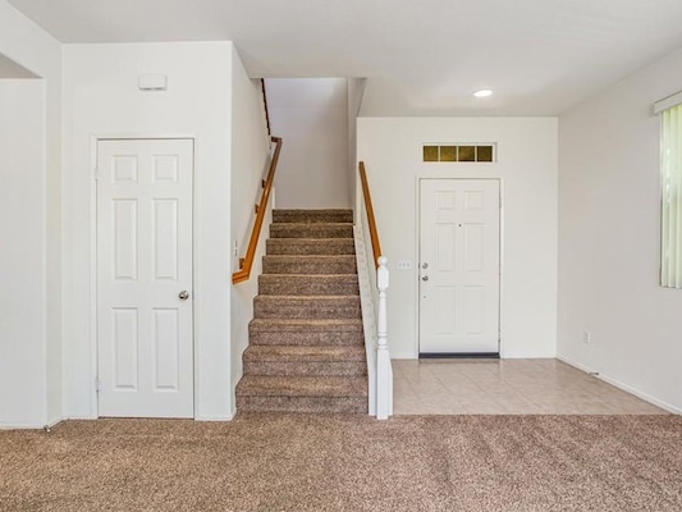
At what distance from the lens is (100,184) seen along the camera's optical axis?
3079mm

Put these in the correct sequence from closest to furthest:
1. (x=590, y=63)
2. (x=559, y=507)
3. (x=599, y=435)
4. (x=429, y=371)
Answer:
(x=559, y=507), (x=599, y=435), (x=590, y=63), (x=429, y=371)

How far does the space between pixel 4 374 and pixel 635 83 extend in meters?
5.35

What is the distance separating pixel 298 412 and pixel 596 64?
3.62 m

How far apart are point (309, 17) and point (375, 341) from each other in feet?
7.84

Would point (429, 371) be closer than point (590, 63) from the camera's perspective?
No

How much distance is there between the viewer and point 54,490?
2.19 metres

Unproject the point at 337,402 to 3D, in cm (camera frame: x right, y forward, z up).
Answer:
(-3, 313, -111)

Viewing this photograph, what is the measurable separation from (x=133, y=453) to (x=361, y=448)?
1.39 meters

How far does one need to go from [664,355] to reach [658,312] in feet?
1.08

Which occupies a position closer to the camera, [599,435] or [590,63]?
[599,435]

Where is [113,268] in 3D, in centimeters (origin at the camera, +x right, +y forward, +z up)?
(-167, 308, -9)

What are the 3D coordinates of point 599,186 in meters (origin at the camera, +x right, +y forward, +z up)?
(2.52, 3.97, 0.68)

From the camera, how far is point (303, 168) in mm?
6254

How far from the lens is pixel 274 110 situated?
20.6 ft

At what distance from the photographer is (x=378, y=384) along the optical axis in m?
3.02

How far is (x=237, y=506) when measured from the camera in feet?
6.65

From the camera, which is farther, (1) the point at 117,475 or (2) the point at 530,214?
(2) the point at 530,214

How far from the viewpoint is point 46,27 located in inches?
111

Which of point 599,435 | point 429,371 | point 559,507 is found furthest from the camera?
point 429,371

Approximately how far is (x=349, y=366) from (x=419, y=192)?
2296 mm

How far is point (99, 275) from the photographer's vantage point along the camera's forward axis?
3.09 m

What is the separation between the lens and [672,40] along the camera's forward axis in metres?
2.86
